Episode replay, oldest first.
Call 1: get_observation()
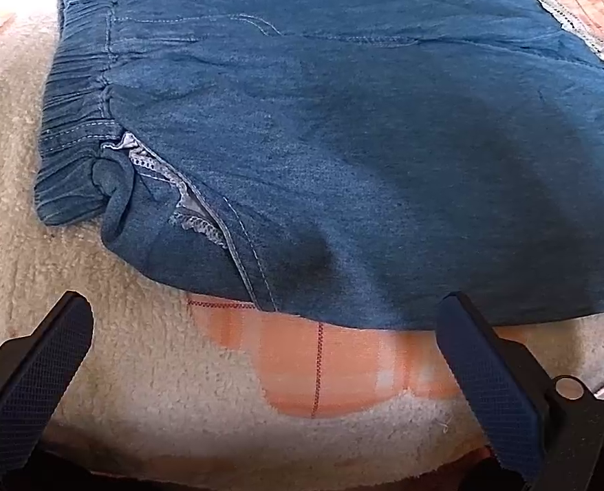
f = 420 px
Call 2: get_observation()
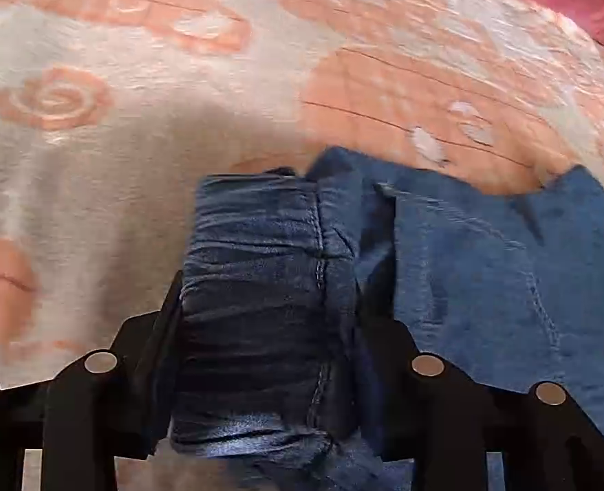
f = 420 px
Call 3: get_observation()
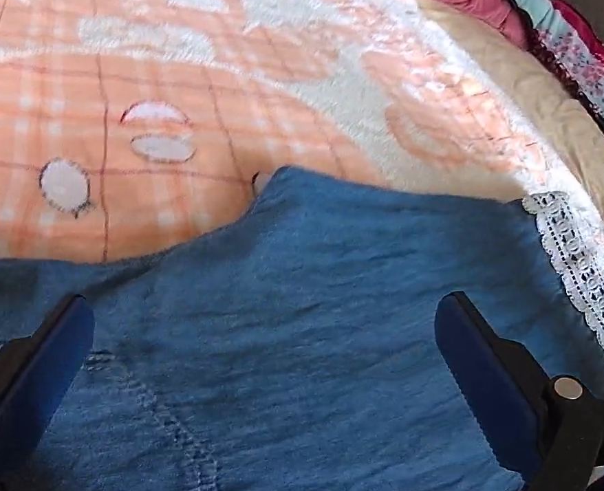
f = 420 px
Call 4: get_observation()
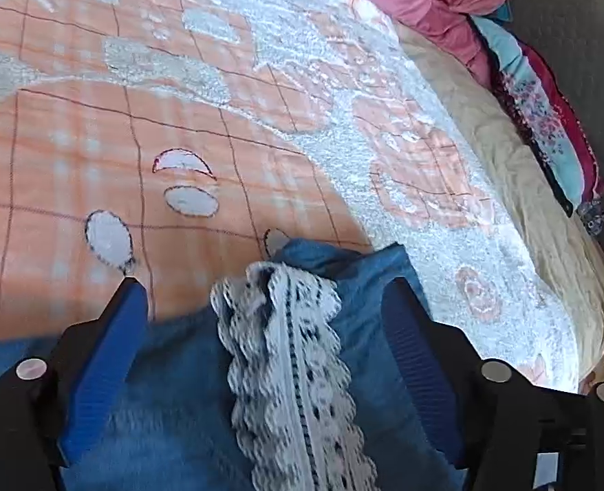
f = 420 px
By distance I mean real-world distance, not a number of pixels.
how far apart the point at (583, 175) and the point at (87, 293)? Around 47.8 in.
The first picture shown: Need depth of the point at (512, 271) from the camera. Around 7.2 in.
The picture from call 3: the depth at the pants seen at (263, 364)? Around 6.4 in.
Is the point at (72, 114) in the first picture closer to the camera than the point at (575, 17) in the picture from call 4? Yes.
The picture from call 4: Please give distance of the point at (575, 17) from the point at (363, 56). Around 51.6 in.
